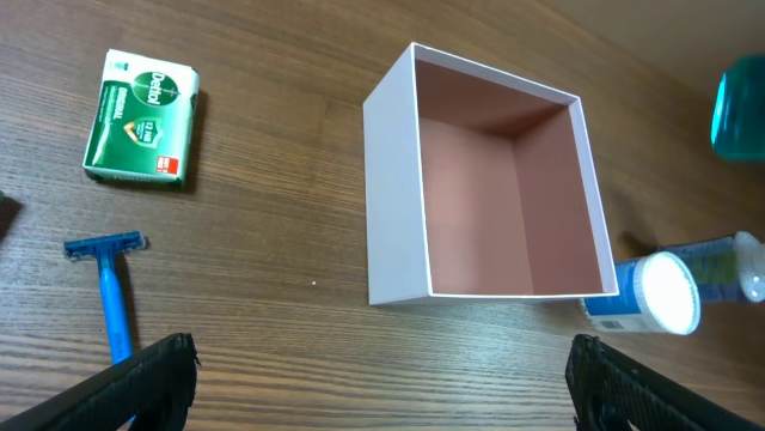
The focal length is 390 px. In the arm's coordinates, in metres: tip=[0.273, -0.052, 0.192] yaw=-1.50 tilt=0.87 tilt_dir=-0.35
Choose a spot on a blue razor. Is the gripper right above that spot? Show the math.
Blue razor: pixel (102, 247)
Going straight down, the gripper lands at: (254, 345)
Offset right in the picture ≈ -0.100 m
Offset up in the picture ≈ 0.057 m
Picture right, in the arm's axes = (cos(yaw), sin(yaw)) = (cos(-1.50), sin(-1.50)) = (0.071, -0.997)
Picture up, in the arm's axes = (-sin(yaw), cos(yaw)) = (0.997, 0.071)
Move = offset right × picture right + offset up × picture up = -0.100 × (0.071, -0.997) + 0.057 × (0.997, 0.071) = (0.050, 0.104) m
Target = tip + move = (0.273, -0.052) + (0.050, 0.104) = (0.323, 0.052) m
Length of the move = √(0.050² + 0.104²) = 0.115 m
Lined up (within 0.02 m)? 0.115 ≥ 0.02, so no
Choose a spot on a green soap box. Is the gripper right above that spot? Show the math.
Green soap box: pixel (139, 141)
Going straight down, the gripper lands at: (254, 345)
Offset right in the picture ≈ -0.090 m
Offset up in the picture ≈ 0.125 m
Picture right, in the arm's axes = (cos(yaw), sin(yaw)) = (cos(-1.50), sin(-1.50)) = (0.071, -0.997)
Picture up, in the arm's axes = (-sin(yaw), cos(yaw)) = (0.997, 0.071)
Move = offset right × picture right + offset up × picture up = -0.090 × (0.071, -0.997) + 0.125 × (0.997, 0.071) = (0.118, 0.099) m
Target = tip + move = (0.273, -0.052) + (0.118, 0.099) = (0.391, 0.047) m
Length of the move = √(0.118² + 0.099²) = 0.154 m
Lined up (within 0.02 m)? 0.154 ≥ 0.02, so no
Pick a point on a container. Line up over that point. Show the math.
Container: pixel (487, 232)
Going straight down, the gripper lands at: (254, 345)
Offset right in the picture ≈ 0.216 m
Offset up in the picture ≈ 0.110 m
Picture right, in the arm's axes = (cos(yaw), sin(yaw)) = (cos(-1.50), sin(-1.50)) = (0.071, -0.997)
Picture up, in the arm's axes = (-sin(yaw), cos(yaw)) = (0.997, 0.071)
Move = offset right × picture right + offset up × picture up = 0.216 × (0.071, -0.997) + 0.110 × (0.997, 0.071) = (0.125, -0.208) m
Target = tip + move = (0.273, -0.052) + (0.125, -0.208) = (0.398, -0.260) m
Length of the move = √(0.125² + (-0.208)²) = 0.243 m
Lined up before the move (within 0.02 m)? 0.243 ≥ 0.02, so no
